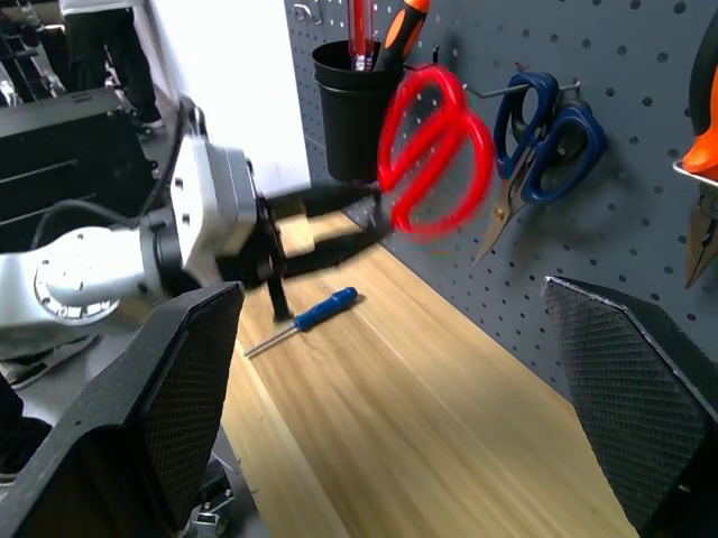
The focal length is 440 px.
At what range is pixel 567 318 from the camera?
0.094 metres

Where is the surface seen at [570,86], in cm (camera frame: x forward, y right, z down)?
(29.7, 14.8, -12.4)

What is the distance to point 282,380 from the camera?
0.473 meters

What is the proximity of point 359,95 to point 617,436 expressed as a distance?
36.6cm

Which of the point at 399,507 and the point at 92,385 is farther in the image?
the point at 399,507

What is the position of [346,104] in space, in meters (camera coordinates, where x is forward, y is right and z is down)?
(0.402, -0.006, -0.150)

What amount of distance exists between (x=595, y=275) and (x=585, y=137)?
116 mm

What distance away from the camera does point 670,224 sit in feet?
0.915

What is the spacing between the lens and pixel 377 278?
0.587 metres

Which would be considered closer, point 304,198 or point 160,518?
point 160,518

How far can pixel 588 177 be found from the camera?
0.317 metres

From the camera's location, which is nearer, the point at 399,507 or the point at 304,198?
the point at 304,198

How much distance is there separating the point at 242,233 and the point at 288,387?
0.287 metres

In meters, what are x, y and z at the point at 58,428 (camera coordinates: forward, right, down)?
(0.060, -0.041, 0.022)

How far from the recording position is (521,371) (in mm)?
444

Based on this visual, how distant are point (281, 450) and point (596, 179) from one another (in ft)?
1.146

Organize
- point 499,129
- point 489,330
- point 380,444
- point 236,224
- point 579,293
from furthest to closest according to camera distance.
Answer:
point 489,330 → point 380,444 → point 499,129 → point 236,224 → point 579,293

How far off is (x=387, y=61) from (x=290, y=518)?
1.296 ft

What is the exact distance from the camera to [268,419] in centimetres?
43.6

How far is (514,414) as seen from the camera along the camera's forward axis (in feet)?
1.346

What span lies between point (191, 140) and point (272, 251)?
72 millimetres

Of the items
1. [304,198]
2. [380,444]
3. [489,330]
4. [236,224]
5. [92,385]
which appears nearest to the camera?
[92,385]

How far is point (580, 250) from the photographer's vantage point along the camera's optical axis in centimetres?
35.2
